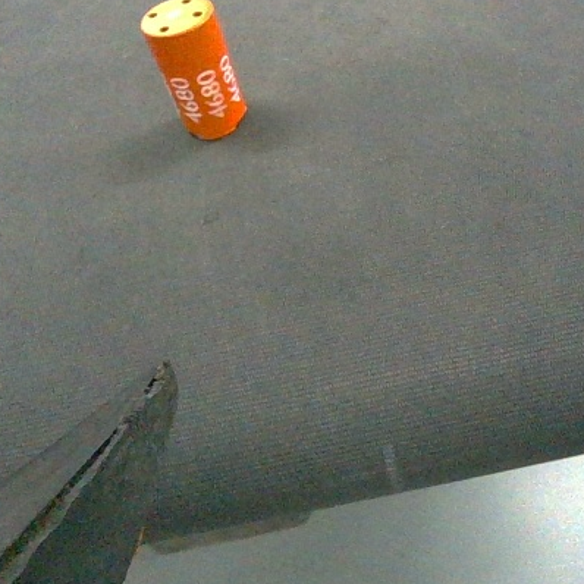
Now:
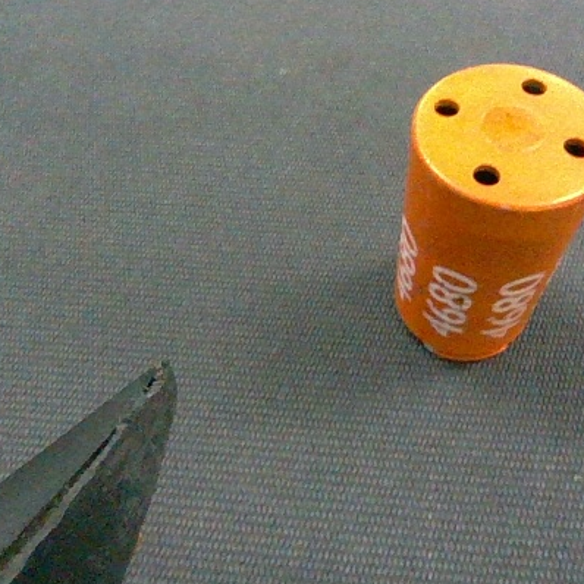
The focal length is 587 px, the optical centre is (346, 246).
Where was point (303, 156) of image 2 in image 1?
[138, 84]
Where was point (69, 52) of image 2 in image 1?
[8, 72]
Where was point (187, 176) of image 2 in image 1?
[81, 106]
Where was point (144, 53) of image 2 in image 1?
[50, 63]
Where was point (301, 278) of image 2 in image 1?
[141, 127]
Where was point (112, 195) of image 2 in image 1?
[45, 122]
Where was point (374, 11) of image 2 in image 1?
hidden
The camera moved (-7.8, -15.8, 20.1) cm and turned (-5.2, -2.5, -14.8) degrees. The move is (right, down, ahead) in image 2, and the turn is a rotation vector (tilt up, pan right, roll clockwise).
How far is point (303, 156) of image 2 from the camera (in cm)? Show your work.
Same point in image 1: (138, 84)
Lens distortion: small
With the camera's turn undone = (138, 84) rotated by (5.2, 2.5, 14.8) degrees = (216, -18)
Shift in y = -18 − 156 = -174 px
Pixels from centre = -18 − 246 = -264 px
Depth = (focal length × move down − pixels from centre × move ahead) ÷ shift = (587 × (-15.8) − (-264) × 20.1) ÷ (-174) = (-9274.6 − (-5306.4)) ÷ (-174) = -3968.2 ÷ (-174) = 22.8 cm
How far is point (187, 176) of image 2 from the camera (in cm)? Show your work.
Same point in image 1: (81, 106)
Lens distortion: small
With the camera's turn undone = (81, 106) rotated by (5.2, 2.5, 14.8) degrees = (155, -10)
Shift in y = -10 − 176 = -186 px
Pixels from centre = -10 − 246 = -256 px
Depth = (focal length × move down − pixels from centre × move ahead) ÷ shift = (587 × (-15.8) − (-256) × 20.1) ÷ (-186) = (-9274.6 − (-5145.6)) ÷ (-186) = -4129 ÷ (-186) = 22.2 cm
